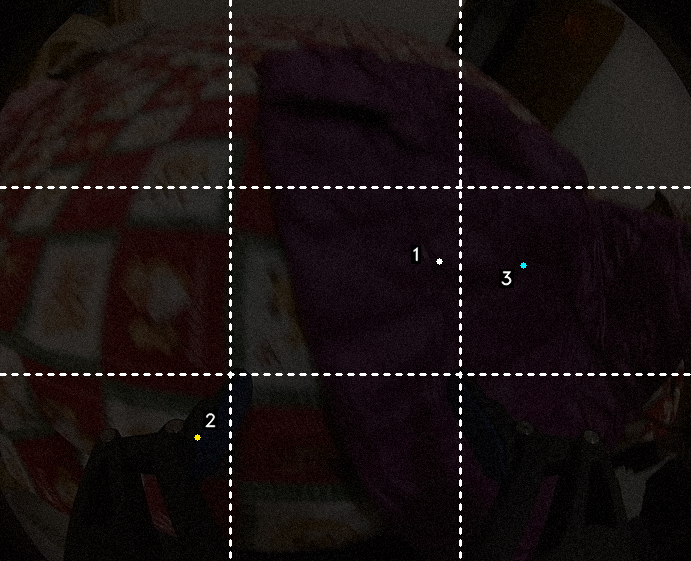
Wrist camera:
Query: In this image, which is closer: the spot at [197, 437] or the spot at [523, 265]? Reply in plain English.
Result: Of the spot at [197, 437] and the spot at [523, 265], the lower depth value goes to the spot at [197, 437].
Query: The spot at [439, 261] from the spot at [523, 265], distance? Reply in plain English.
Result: The direct distance between the spot at [439, 261] and the spot at [523, 265] works out to 8.9 centimetres.
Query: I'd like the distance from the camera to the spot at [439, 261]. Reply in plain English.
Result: The camera sees the spot at [439, 261] at a depth of 16.8 centimetres.
